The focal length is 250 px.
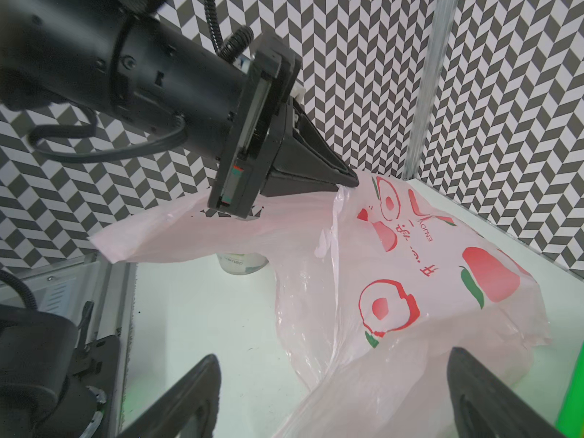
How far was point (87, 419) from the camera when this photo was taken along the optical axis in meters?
0.279

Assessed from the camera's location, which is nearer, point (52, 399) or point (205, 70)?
point (205, 70)

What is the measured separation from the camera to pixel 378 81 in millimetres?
567

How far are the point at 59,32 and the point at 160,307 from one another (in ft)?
1.200

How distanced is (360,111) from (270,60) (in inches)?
20.55

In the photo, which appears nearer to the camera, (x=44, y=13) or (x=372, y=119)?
(x=44, y=13)

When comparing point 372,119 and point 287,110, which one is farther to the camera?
point 372,119

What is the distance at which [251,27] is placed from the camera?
0.443 meters

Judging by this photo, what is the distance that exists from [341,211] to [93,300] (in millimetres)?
447

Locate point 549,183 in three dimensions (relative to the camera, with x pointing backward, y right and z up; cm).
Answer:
(-40.5, 48.6, 6.5)

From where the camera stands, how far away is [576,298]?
1.125 ft

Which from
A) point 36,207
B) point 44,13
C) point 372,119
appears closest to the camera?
point 44,13

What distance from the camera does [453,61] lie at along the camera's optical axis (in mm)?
538

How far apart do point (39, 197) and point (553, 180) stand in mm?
903

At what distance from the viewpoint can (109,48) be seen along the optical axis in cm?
13.8

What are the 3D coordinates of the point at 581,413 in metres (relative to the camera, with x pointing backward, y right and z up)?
(-0.163, 0.238, -0.151)

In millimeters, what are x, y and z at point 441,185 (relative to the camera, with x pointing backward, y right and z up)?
(-630, 412, 87)

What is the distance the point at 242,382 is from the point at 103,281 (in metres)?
0.317

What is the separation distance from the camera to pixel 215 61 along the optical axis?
0.519 feet

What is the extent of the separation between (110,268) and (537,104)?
838 millimetres

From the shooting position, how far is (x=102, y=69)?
14.0 cm

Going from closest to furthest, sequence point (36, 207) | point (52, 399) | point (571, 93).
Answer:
point (52, 399) → point (571, 93) → point (36, 207)

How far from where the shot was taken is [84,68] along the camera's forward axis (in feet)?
0.461
